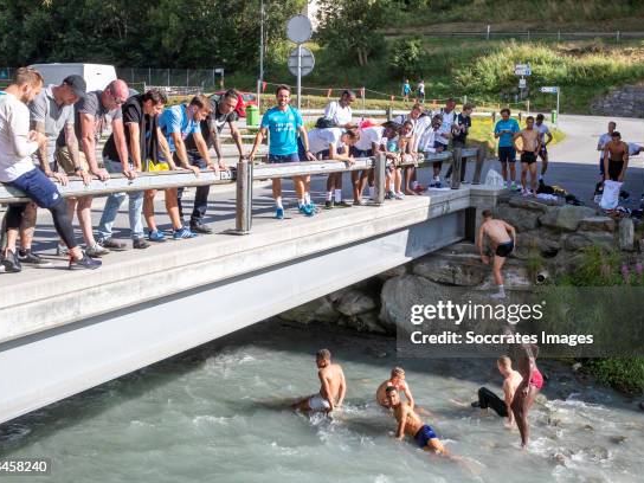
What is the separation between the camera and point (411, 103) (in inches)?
1569

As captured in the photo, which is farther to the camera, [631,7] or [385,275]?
[631,7]

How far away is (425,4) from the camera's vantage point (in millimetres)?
64108

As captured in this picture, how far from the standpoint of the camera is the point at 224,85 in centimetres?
5385

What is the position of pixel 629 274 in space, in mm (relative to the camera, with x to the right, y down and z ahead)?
(4694, 497, 13262)

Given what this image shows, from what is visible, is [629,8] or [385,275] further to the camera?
[629,8]

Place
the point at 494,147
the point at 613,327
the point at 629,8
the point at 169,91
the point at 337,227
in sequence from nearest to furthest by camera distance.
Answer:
the point at 337,227 < the point at 613,327 < the point at 494,147 < the point at 169,91 < the point at 629,8

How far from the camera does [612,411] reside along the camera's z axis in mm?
11560

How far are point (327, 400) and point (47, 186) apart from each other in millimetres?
5487

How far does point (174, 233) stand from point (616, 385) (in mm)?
7331

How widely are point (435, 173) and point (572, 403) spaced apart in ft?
14.9

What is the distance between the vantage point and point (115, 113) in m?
7.59

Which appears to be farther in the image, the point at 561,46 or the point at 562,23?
the point at 562,23

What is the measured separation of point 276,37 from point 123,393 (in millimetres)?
45826

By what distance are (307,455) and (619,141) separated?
8355 mm

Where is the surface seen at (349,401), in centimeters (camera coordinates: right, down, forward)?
(37, 211, 1147)

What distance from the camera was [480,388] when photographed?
11.6 metres

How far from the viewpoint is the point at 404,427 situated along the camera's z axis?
10.3m

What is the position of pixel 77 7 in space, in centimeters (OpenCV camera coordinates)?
(-1717, -1643, 6141)

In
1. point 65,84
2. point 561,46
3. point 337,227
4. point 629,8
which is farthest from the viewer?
point 629,8

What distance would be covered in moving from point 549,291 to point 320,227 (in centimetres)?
537

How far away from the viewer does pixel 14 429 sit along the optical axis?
10.0 meters

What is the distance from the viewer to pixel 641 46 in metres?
48.9
